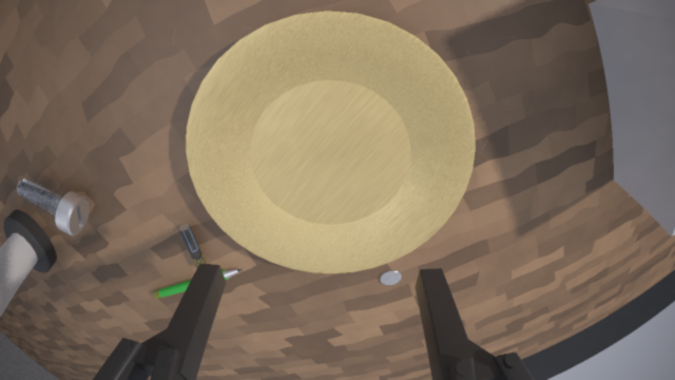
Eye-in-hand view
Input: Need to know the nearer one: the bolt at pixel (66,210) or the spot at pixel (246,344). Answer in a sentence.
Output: Between the spot at pixel (246,344) and the bolt at pixel (66,210), the nearer to the camera turns out to be the bolt at pixel (66,210).
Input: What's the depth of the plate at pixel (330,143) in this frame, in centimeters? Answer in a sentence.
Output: Measured from the camera, the plate at pixel (330,143) is 19.4 centimeters away.
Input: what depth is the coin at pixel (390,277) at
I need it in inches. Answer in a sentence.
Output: Along the camera's viewing axis, the coin at pixel (390,277) is 10.5 inches out.
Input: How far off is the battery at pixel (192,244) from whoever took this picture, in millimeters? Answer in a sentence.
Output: Measured from the camera, the battery at pixel (192,244) is 235 millimeters away.
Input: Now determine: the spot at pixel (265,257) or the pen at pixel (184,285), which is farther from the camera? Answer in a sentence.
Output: In this photo, of the spot at pixel (265,257) and the pen at pixel (184,285), the more distant one is the pen at pixel (184,285).
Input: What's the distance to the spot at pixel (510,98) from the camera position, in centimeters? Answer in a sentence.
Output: The camera is separated from the spot at pixel (510,98) by 18.0 centimeters.
